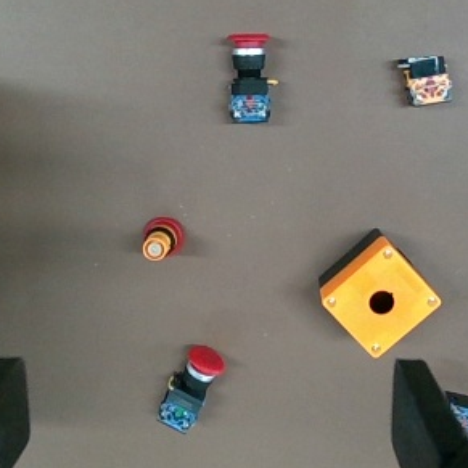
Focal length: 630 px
For a two-finger grasp, how wide is the orange box at x=377, y=296? Tell me briefly. -> Maybe 78 millimetres.
Now find how far the red-capped button at x=205, y=361 is from the orange box at x=377, y=296. Tell me briefly. -> Just about 176 millimetres.
Depth to the orange box at x=377, y=296, please. Tell me briefly. -> Approximately 548 millimetres.
